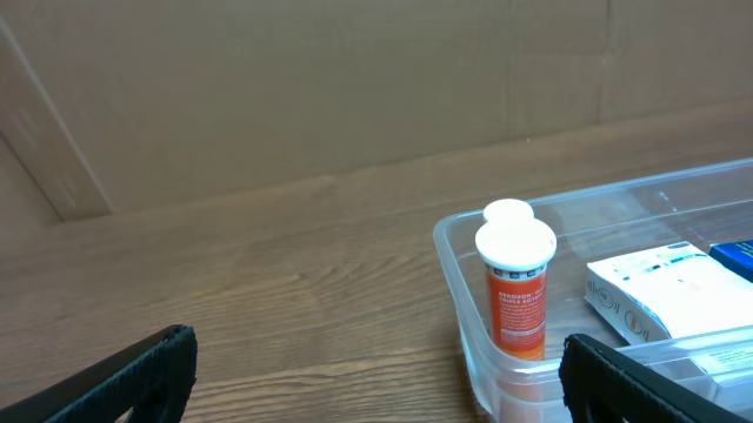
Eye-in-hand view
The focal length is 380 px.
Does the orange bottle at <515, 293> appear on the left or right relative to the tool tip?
right
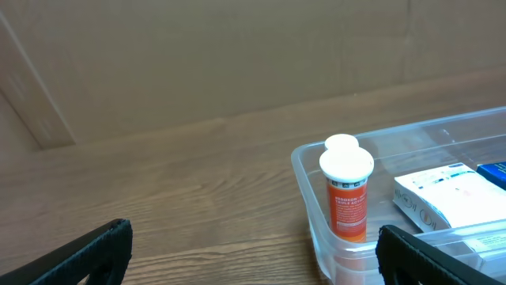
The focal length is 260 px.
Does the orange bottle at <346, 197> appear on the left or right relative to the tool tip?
right
